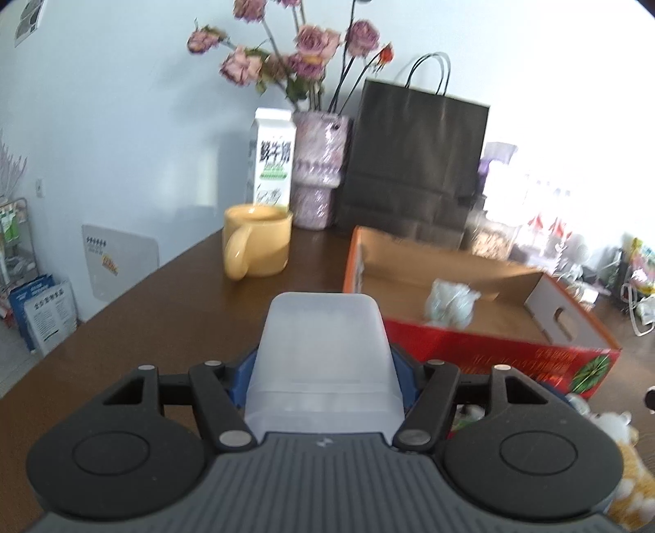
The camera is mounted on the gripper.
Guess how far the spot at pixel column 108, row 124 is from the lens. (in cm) 73.2
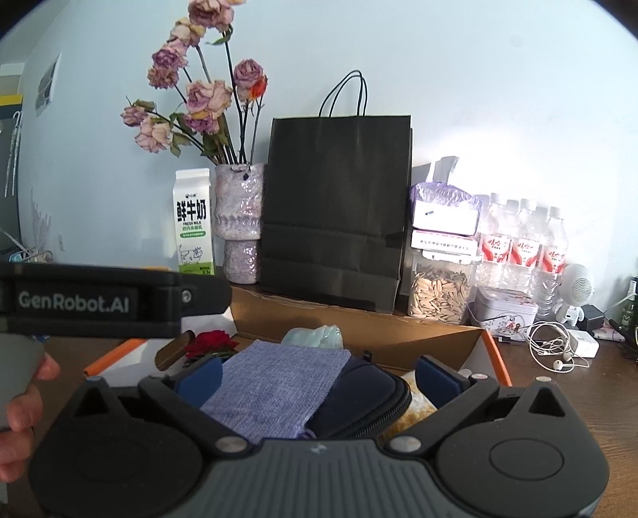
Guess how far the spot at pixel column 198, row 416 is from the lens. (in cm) 6.5
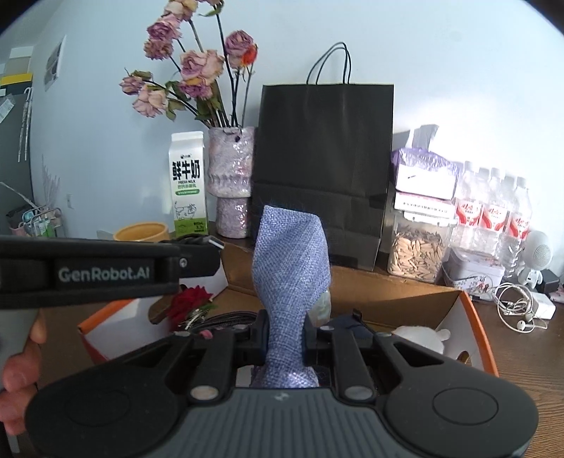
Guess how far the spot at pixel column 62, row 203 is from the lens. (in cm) 121.3
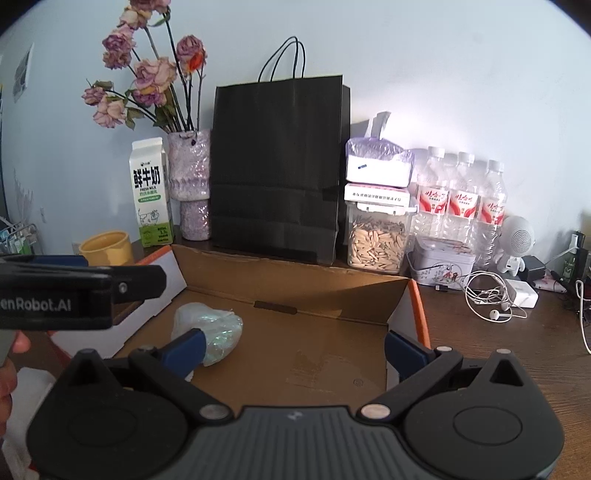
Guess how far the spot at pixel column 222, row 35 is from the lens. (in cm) 46.0
